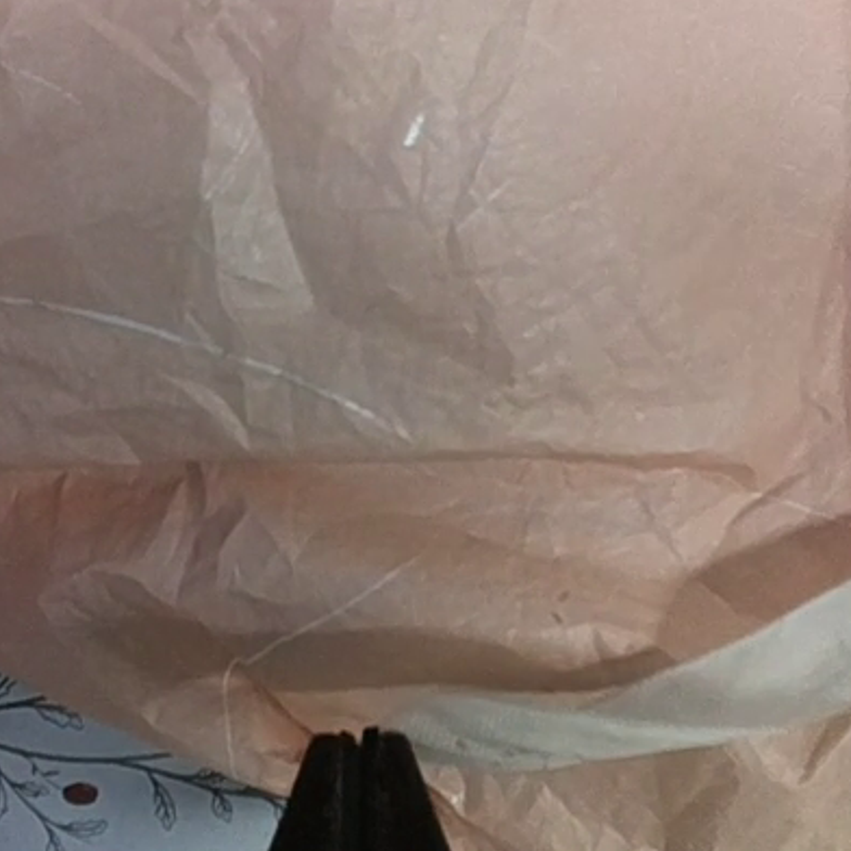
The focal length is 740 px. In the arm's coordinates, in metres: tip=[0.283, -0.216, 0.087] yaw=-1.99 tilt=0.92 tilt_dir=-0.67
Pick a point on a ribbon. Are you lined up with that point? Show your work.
Ribbon: at (754, 669)
Going straight down, the gripper lands at: (288, 746)
Gap right in the picture ≈ 0.065 m
Gap up in the picture ≈ 0.009 m
Picture right, in the arm's axes = (cos(yaw), sin(yaw)) = (cos(-1.99), sin(-1.99)) = (-0.407, -0.913)
Picture up, in the arm's axes = (-sin(yaw), cos(yaw)) = (0.913, -0.407)
Move = gap right × picture right + gap up × picture up = 0.065 × (-0.407, -0.913) + 0.009 × (0.913, -0.407) = (-0.018, -0.063) m
Goal = tip + move = (0.283, -0.216) + (-0.018, -0.063) = (0.265, -0.279) m
Length of the move = √((-0.018)² + (-0.063)²) = 0.066 m
Lined up (within 0.02 m)? 0.066 ≥ 0.02, so no
